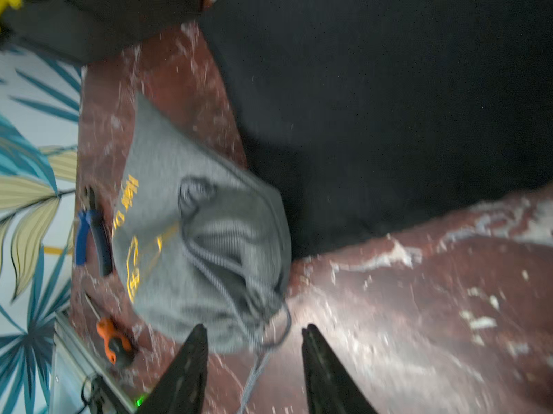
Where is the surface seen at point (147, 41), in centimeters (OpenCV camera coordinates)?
(-17.9, -21.5, 30.3)

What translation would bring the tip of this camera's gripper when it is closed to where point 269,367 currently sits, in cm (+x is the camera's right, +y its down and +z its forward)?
(0.1, 9.9, 13.8)

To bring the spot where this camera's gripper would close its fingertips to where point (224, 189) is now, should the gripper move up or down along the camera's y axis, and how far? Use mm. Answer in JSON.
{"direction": "up", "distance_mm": 62}

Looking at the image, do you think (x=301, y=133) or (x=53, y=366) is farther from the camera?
(x=53, y=366)

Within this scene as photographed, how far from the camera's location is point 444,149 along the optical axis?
155 millimetres

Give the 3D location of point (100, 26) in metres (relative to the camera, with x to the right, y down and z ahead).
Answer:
(-0.214, -0.205, 0.259)

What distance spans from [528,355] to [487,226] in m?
0.071

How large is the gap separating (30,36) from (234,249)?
15.43 inches

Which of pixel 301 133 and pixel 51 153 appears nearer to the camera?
pixel 301 133

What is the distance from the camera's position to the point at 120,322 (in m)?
0.368

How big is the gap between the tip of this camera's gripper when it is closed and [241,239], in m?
0.063

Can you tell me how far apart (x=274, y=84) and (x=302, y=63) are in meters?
0.027

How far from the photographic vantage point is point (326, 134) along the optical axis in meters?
0.187

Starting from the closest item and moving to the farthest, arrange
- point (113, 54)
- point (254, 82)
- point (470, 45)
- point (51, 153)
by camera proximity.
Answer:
point (470, 45), point (254, 82), point (113, 54), point (51, 153)

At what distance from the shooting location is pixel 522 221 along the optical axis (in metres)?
0.150

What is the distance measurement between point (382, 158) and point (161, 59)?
29.7cm

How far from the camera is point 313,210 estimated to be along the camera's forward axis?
0.193 metres

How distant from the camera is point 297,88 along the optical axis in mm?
195

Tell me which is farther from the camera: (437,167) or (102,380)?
(102,380)

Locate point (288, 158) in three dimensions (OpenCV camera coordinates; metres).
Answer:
(0.009, -0.039, 0.202)

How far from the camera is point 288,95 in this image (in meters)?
0.199

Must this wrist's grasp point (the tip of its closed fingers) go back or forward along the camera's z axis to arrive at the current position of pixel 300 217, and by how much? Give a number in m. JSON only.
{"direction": "forward", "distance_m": 0.102}

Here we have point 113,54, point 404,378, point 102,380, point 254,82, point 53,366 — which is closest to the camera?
point 404,378

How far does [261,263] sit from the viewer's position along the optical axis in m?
0.149

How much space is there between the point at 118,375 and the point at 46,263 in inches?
11.80

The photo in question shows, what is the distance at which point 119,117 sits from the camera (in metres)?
0.348

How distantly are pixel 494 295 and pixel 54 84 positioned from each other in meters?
0.700
